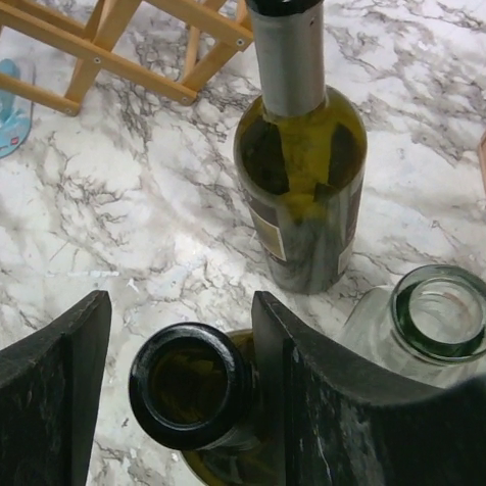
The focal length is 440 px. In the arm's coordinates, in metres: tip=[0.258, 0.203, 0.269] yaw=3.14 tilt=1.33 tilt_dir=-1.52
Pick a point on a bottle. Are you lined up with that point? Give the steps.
Bottle: pixel (299, 133)
Going straight down, the gripper lands at: (264, 393)
Gap right in the picture ≈ 0.047 m
Gap up in the picture ≈ 0.092 m
Picture right, in the arm's axes = (cos(yaw), sin(yaw)) = (cos(3.14), sin(3.14)) = (-1.000, 0.002)
Picture up, in the arm's axes = (-sin(yaw), cos(yaw)) = (-0.002, -1.000)
Move = gap right · picture right + gap up · picture up = 0.047 · (-1.000, 0.002) + 0.092 · (-0.002, -1.000) = (-0.047, -0.092) m
Target = tip + move = (0.258, 0.203) + (-0.047, -0.092) = (0.211, 0.111) m
Length of the move = √((-0.047)² + (-0.092)²) = 0.103 m
Lined up (within 0.02 m)? 0.103 ≥ 0.02, so no
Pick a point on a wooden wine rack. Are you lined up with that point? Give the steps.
Wooden wine rack: pixel (95, 46)
Going straight down, the gripper lands at: (264, 393)
Gap right in the picture ≈ -0.139 m
Gap up in the picture ≈ 0.335 m
Picture right, in the arm's axes = (cos(yaw), sin(yaw)) = (cos(3.14), sin(3.14)) = (-1.000, 0.002)
Picture up, in the arm's axes = (-sin(yaw), cos(yaw)) = (-0.002, -1.000)
Move = gap right · picture right + gap up · picture up = -0.139 · (-1.000, 0.002) + 0.335 · (-0.002, -1.000) = (0.138, -0.335) m
Target = tip + move = (0.258, 0.203) + (0.138, -0.335) = (0.396, -0.132) m
Length of the move = √(0.138² + (-0.335)²) = 0.362 m
Lined up (within 0.02 m)? 0.362 ≥ 0.02, so no
